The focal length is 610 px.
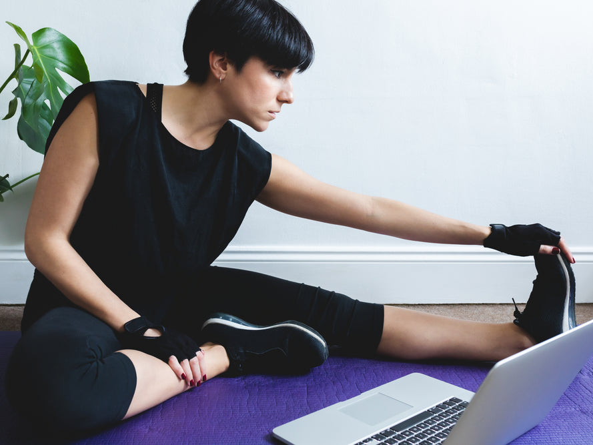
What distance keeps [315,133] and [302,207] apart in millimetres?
554

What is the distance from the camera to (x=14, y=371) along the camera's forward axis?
39.5 inches

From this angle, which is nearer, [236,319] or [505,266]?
[236,319]

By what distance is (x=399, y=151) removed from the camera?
197 cm

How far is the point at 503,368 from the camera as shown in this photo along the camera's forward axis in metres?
0.71

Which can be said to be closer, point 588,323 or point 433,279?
point 588,323

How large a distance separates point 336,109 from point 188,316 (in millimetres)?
836

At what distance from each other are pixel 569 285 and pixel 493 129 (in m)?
0.81

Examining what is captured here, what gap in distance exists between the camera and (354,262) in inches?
79.3

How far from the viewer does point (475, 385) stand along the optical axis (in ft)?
4.38

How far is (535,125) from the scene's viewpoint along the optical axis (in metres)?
2.00

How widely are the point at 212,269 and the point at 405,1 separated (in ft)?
3.40

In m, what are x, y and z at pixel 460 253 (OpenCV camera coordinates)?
(0.56, 0.10, 2.05)

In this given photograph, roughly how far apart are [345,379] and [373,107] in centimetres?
93

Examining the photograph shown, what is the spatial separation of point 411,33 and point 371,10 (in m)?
0.15

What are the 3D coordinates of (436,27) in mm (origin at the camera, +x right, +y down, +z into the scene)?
(439, -610, 1899)

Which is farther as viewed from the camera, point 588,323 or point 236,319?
point 236,319

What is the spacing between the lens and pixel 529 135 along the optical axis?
2003mm

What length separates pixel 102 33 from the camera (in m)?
1.78

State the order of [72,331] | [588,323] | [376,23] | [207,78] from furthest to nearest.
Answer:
[376,23] → [207,78] → [72,331] → [588,323]

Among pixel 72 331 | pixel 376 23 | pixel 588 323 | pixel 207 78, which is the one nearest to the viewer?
pixel 588 323

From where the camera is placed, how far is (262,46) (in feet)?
3.80

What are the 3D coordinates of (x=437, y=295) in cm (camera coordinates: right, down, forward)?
(48, 25, 206)
